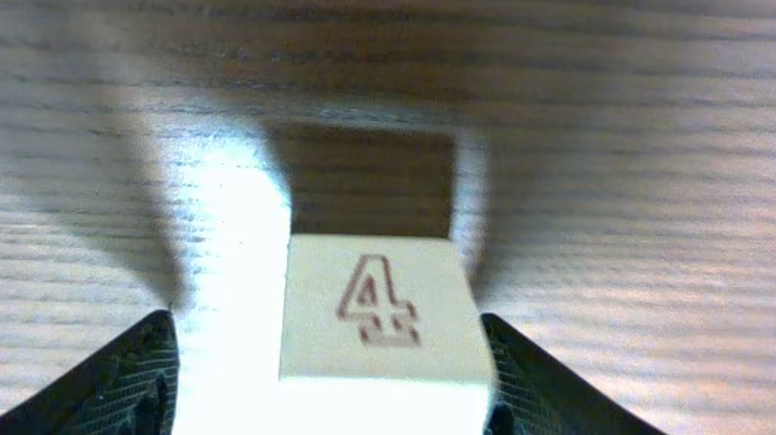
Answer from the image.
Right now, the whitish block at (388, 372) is 3.2 cm from the gripper tips.
